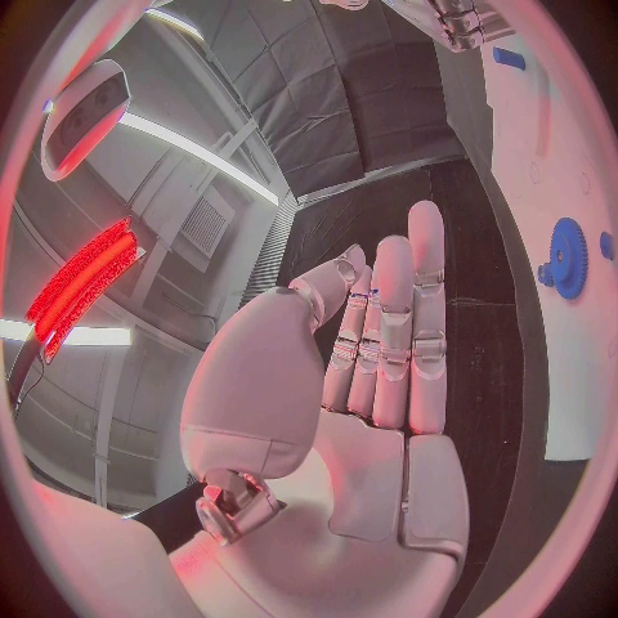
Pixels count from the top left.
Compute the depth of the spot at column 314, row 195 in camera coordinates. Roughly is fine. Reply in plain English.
By my estimate, the spot at column 314, row 195 is 1.4 meters from the camera.
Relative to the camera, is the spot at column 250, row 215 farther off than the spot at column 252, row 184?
Yes
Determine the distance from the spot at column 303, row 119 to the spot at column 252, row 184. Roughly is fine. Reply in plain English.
Between the spot at column 303, row 119 and the spot at column 252, row 184, the distance is 0.8 meters.
